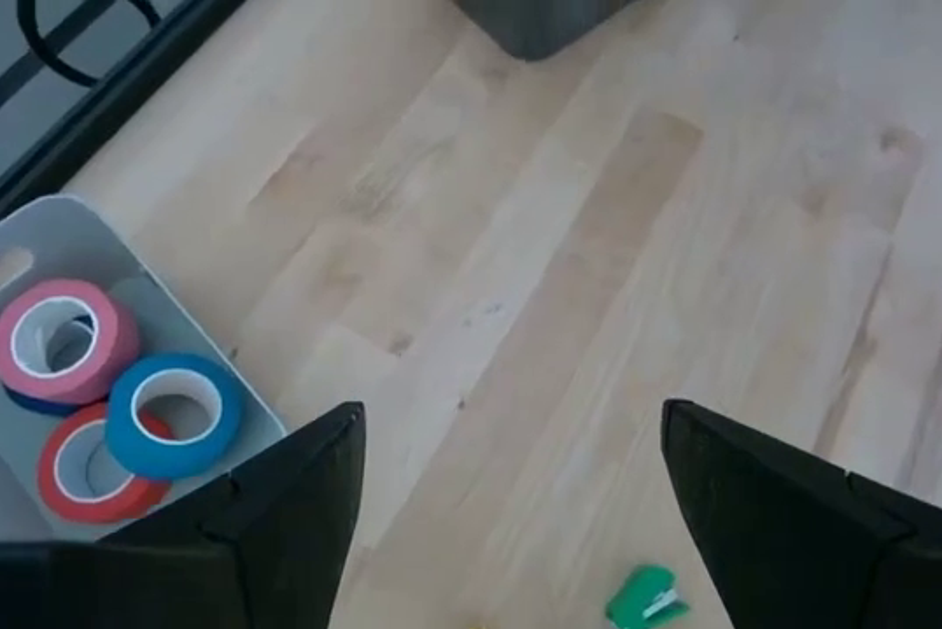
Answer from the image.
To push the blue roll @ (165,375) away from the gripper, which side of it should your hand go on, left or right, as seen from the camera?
Right.
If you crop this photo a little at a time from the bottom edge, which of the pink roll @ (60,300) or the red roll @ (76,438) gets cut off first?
The red roll.
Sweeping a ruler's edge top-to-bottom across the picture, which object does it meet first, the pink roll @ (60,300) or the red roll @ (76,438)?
The pink roll.
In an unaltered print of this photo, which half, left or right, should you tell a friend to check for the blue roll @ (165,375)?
Left.
